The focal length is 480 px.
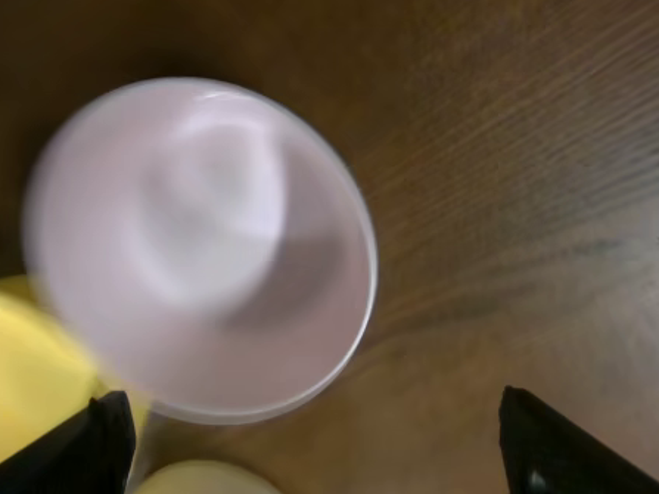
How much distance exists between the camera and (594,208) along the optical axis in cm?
18.1

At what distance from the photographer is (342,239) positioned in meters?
0.197

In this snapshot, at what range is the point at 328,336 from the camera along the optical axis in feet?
0.603

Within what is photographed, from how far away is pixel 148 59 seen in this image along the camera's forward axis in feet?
0.599

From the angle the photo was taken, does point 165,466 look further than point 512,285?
Yes

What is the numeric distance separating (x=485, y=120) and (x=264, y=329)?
0.406ft

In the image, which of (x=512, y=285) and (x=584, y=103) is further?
(x=512, y=285)

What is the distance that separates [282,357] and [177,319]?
0.171 ft

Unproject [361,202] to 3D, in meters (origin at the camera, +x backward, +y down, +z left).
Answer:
(-0.191, -0.018, -0.013)

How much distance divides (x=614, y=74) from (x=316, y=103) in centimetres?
10.3

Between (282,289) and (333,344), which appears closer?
(333,344)

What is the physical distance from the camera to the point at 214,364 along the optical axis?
0.640 ft

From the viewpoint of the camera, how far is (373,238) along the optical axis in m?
0.194

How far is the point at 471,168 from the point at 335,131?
2.08 inches

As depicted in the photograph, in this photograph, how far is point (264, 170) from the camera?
19.0cm

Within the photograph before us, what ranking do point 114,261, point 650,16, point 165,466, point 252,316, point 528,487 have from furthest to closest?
1. point 165,466
2. point 252,316
3. point 114,261
4. point 650,16
5. point 528,487

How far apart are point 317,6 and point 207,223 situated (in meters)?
0.095

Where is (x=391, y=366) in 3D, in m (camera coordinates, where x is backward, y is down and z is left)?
(-0.214, 0.053, -0.027)

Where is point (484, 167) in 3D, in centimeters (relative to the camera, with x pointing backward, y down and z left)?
(-18.1, -3.0, -5.7)

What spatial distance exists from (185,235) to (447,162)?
112 millimetres

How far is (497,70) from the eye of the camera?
0.169 m

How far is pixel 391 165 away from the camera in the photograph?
0.605 feet

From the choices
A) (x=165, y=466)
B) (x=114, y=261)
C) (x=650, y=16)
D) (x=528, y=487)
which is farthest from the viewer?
(x=165, y=466)
